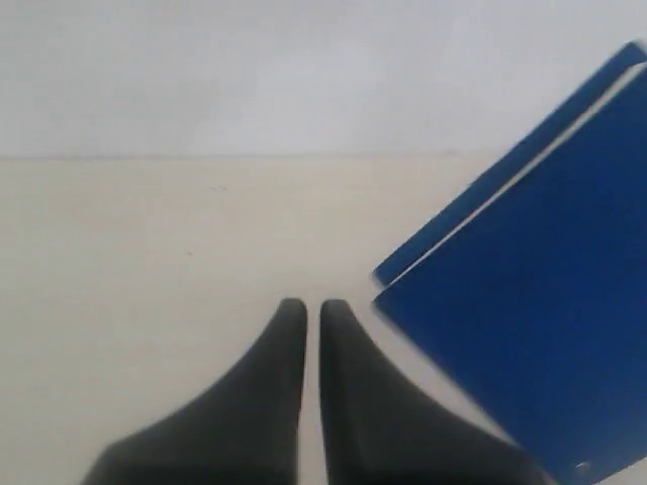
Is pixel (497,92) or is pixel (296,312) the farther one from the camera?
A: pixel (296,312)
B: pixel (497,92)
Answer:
B
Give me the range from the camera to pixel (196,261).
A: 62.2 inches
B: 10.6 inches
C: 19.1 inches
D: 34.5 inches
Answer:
C
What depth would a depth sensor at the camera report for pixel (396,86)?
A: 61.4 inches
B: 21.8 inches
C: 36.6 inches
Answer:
B
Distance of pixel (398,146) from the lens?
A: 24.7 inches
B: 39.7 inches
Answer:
A
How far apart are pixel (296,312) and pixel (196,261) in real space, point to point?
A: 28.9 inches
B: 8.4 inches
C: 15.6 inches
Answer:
C
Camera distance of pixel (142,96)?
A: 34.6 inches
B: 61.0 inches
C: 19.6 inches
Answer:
C
